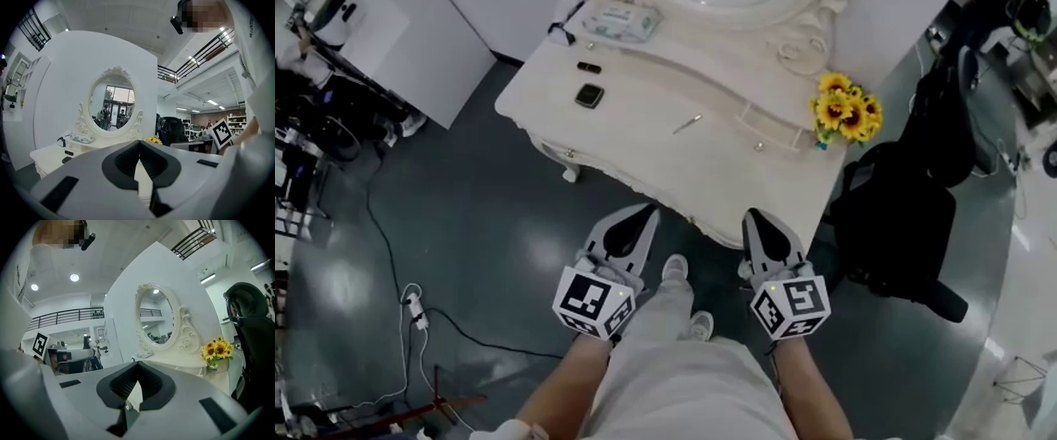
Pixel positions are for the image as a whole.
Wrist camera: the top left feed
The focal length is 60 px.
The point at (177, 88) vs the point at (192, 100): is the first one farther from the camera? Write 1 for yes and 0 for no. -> 0
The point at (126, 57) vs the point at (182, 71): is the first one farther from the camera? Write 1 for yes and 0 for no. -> 0
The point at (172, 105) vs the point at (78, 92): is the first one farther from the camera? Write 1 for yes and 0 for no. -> 1
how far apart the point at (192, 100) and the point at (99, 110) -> 4.75 m.
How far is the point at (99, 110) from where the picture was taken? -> 0.58 m.
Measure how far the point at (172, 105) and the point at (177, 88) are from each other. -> 1.54 m.
